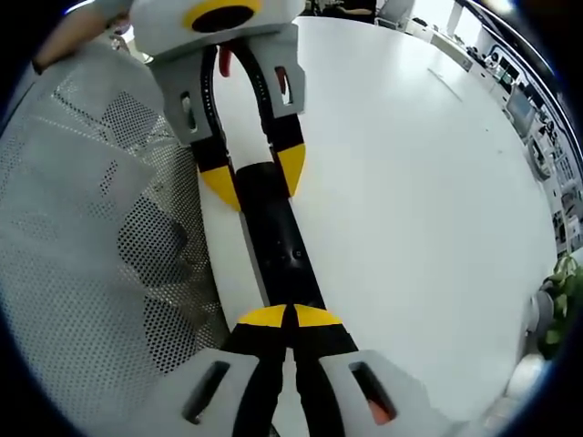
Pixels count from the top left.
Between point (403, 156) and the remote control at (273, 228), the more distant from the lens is point (403, 156).
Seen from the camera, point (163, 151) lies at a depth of 0.175 m.
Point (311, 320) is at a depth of 0.083 m.
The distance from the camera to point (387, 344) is 0.123 m.
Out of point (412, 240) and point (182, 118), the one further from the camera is point (412, 240).
